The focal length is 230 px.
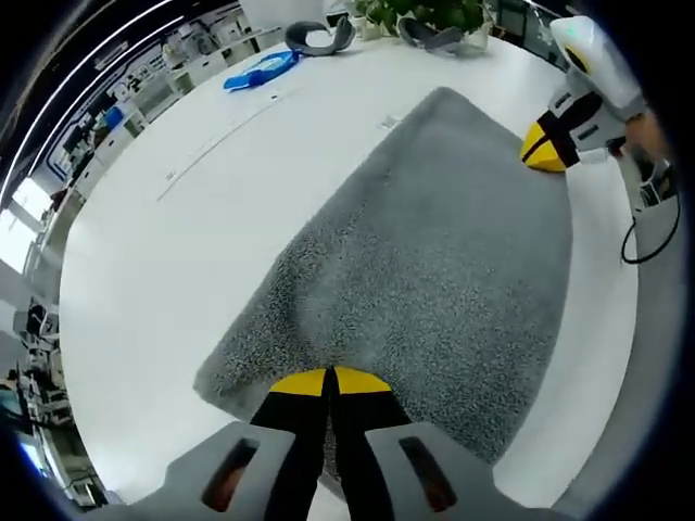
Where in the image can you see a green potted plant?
(424,13)

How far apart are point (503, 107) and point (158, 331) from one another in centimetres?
49.2

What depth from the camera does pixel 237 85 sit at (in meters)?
0.336

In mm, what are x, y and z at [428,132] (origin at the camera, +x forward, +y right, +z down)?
(168, 79, -115)

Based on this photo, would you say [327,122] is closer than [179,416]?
No

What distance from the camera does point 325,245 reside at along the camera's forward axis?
0.138 meters

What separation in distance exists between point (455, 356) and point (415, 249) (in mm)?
65

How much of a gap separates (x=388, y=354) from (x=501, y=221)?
0.376 ft

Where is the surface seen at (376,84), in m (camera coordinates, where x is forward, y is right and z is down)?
(0.256, 0.054, -0.261)

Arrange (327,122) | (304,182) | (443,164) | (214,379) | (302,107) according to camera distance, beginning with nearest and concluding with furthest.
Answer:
(214,379) → (443,164) → (304,182) → (327,122) → (302,107)

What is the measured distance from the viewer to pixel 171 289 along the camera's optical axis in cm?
16.7

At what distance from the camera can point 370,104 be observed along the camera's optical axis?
22.8cm

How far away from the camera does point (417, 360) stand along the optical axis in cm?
10.5

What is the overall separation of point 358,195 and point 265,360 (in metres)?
0.118

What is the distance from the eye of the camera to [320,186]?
0.592ft

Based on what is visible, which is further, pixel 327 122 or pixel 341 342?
pixel 327 122

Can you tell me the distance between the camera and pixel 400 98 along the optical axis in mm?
229

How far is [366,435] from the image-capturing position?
0.182 ft
